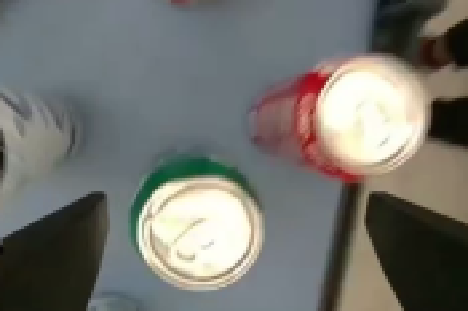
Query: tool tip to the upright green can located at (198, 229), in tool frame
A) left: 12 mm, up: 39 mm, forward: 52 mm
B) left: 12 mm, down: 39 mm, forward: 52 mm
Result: B
